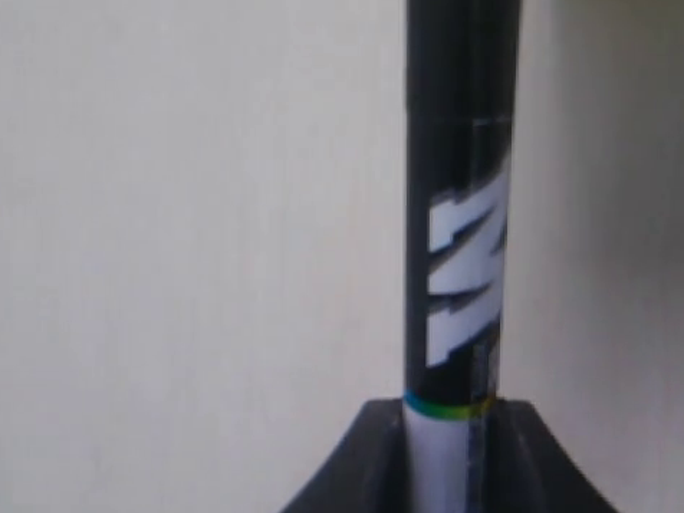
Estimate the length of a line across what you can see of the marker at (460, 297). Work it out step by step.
Actual size ≈ 1.3 cm
Endpoints: (405, 297), (502, 297)
Size in the image = 502 - 405 = 97 px
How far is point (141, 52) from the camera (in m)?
0.172
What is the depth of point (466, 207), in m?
0.086
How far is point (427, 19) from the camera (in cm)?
8.0
